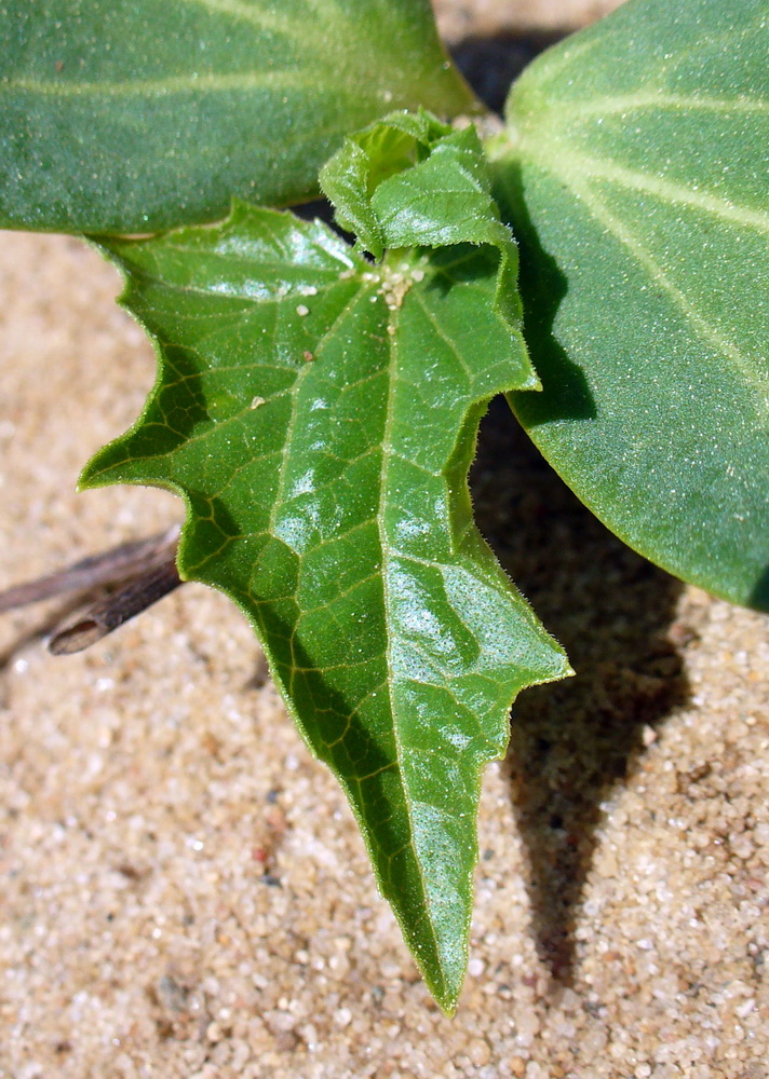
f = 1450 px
Operator: Please tell me the depth of point (598, 271) as seen from the camera. (in m)
Robot: 0.073 meters.
Operator: What distance is the young curled leaf located at (420, 195) from the camera at (m)?
Robot: 0.070 meters.
Operator: Report the depth value at the small green leaflet located at (355, 507). (in m)
Robot: 0.070 meters.
Operator: What distance is point (245, 43) from the camera at (m)?
Robot: 0.079 meters.
Operator: From the viewpoint of this shot, is point (423, 219) under 0.044 meters away?
Robot: No.
Operator: Checking: how far is point (251, 591) from my camera right now (m)?
Robot: 0.068 meters.
